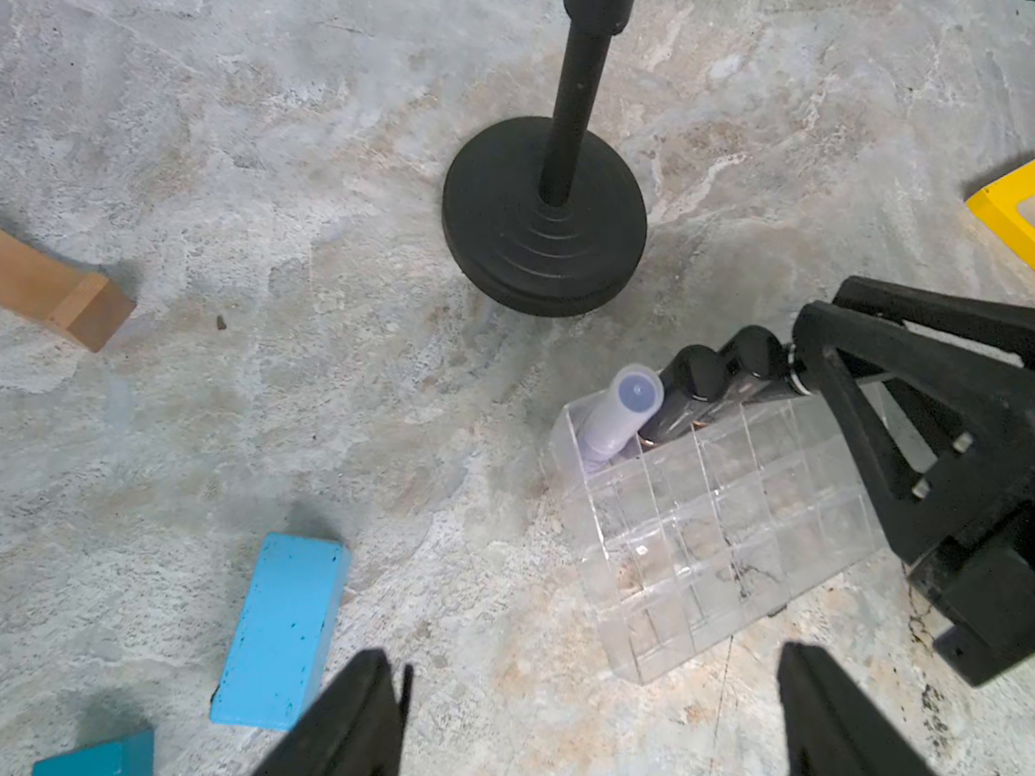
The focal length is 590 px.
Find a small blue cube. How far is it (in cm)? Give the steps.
Pixel: (281, 644)
Edge pixels: (239, 621), (327, 649)
Span in the image = sqrt((327 - 239)**2 + (649 - 621)**2) = 92 px
Physical span ~ 3.1 cm
Distance from the camera = focal length * physical span / span in the image = 590 * 3.1 / 92 = 19.9 cm
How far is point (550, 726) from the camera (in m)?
0.242
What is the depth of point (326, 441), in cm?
26.1
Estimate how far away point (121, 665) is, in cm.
21.6
